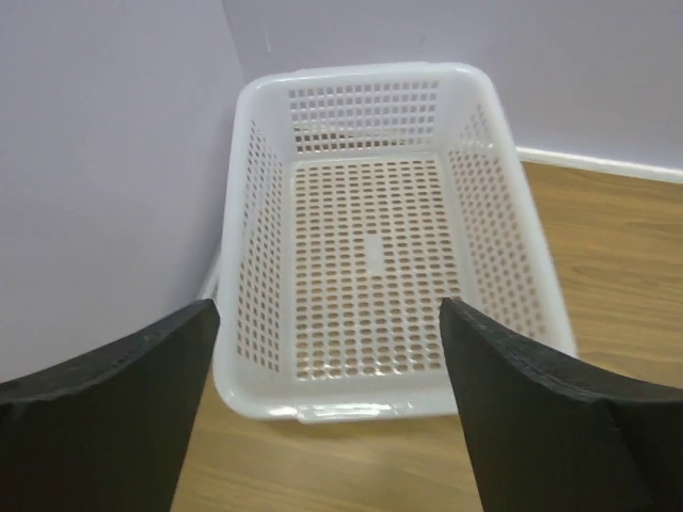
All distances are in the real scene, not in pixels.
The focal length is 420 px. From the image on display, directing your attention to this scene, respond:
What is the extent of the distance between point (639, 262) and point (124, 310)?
1.691 feet

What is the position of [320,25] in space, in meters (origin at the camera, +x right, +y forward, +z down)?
(-0.025, 0.434, -0.248)

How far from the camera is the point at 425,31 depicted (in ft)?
1.365

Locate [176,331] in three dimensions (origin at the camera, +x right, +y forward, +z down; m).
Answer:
(-0.046, 0.115, 0.019)

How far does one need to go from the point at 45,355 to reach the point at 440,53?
444 mm

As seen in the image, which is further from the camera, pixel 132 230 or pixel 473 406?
pixel 132 230

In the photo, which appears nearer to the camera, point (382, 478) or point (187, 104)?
point (382, 478)

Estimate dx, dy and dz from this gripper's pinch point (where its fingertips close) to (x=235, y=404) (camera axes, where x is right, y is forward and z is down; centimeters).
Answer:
(-7.1, 14.2, 8.4)

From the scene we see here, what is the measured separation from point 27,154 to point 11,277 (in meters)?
0.076

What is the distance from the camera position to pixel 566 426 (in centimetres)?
6.7

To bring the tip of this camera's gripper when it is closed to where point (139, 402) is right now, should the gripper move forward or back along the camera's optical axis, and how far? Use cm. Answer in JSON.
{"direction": "back", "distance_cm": 5.5}

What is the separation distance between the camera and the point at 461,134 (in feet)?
1.503

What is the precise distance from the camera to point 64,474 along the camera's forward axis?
0.229 ft

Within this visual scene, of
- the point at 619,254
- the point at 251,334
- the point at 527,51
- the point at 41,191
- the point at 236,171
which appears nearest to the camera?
the point at 41,191

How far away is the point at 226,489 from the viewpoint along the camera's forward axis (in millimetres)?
360

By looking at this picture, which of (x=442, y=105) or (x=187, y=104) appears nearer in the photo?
(x=187, y=104)

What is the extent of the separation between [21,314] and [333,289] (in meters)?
0.265

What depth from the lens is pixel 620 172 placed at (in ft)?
1.635

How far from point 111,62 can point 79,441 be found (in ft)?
1.023

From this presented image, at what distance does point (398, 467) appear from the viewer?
362 mm

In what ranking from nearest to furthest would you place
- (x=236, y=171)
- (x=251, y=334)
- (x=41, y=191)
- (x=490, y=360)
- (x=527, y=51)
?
(x=490, y=360) → (x=41, y=191) → (x=251, y=334) → (x=236, y=171) → (x=527, y=51)

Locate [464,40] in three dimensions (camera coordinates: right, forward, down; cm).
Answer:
(12.1, 41.5, -22.3)

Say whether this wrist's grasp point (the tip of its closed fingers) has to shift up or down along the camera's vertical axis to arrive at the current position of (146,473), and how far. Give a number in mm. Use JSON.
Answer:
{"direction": "down", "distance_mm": 34}

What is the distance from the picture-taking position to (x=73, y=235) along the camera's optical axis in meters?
0.294

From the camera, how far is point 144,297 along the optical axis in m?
0.387

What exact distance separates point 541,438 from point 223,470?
1.178ft

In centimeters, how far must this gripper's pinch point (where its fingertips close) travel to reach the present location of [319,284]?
29.9
